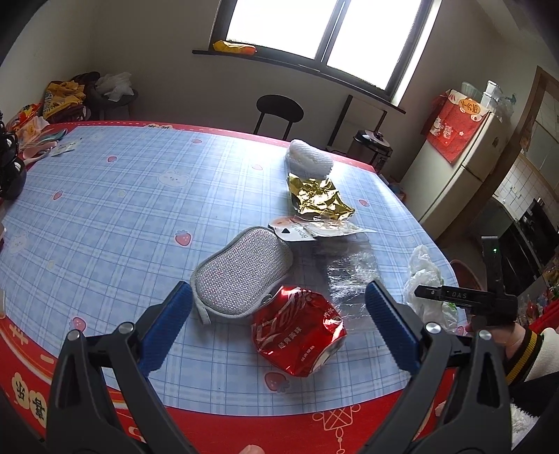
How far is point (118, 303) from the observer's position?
198 millimetres

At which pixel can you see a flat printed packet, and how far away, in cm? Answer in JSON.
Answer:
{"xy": [314, 231], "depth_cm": 31.6}

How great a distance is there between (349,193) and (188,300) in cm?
47.6

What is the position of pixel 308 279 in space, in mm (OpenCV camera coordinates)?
(42, 81, 309)

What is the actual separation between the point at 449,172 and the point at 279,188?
151.2 cm

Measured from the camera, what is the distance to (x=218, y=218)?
34.2 centimetres

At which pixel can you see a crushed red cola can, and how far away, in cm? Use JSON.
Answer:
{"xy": [296, 331], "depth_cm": 22.1}

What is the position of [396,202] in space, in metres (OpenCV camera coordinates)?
(0.321, -0.061, 0.532)

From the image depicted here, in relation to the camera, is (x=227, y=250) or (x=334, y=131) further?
(x=334, y=131)

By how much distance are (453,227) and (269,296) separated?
7.009 ft

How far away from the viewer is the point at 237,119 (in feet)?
4.109

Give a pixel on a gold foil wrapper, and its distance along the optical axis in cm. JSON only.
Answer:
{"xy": [318, 196], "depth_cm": 43.8}

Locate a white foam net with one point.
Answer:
(309,159)

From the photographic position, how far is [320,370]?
8.46 inches

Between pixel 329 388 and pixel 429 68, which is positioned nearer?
pixel 329 388

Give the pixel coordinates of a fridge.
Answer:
[465,164]

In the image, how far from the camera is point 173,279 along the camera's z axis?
248 millimetres

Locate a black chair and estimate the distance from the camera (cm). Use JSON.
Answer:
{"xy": [279, 108], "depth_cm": 95.9}

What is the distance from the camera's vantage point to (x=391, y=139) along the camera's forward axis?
1.536 metres

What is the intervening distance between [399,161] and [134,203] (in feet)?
6.606

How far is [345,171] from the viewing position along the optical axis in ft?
1.907

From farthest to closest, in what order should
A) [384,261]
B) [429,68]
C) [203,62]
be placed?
[429,68] > [203,62] > [384,261]

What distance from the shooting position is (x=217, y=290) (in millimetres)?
240
